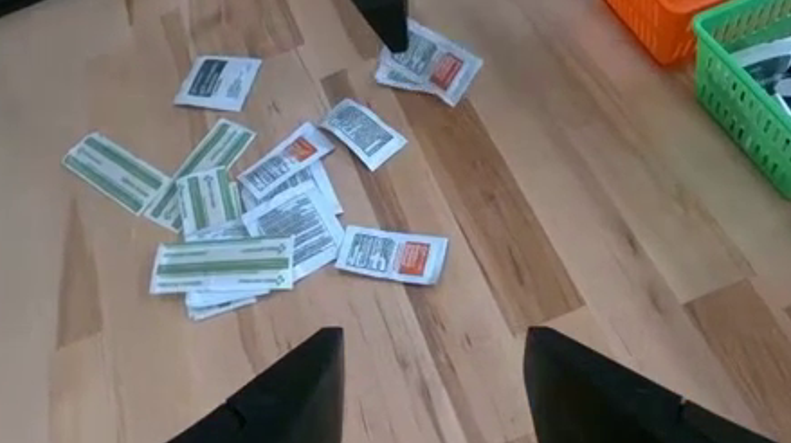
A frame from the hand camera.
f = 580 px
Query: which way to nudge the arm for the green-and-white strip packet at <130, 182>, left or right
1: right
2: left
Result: 2
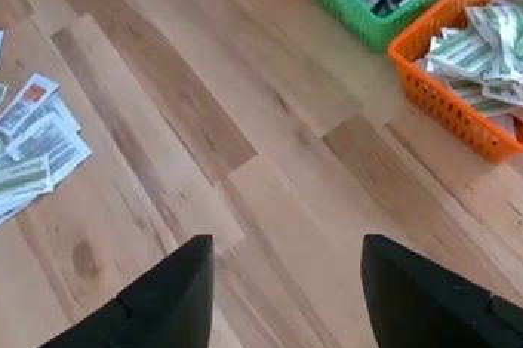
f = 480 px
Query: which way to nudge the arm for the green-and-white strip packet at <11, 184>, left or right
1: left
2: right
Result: 1
